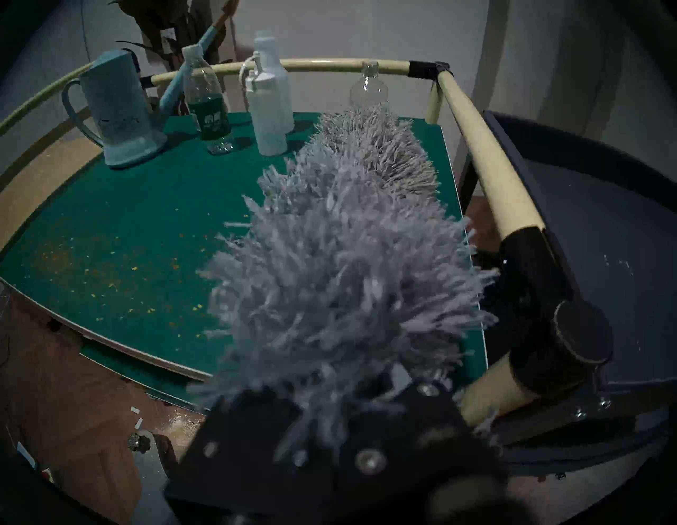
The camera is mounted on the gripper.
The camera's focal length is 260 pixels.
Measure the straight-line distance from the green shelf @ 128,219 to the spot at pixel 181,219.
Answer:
0.094 m
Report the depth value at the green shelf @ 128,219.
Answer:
0.338 m
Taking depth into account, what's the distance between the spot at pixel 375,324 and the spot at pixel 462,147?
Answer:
1.693 m
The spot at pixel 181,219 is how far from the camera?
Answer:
0.333 m
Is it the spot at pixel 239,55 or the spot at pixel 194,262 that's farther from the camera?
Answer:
the spot at pixel 239,55
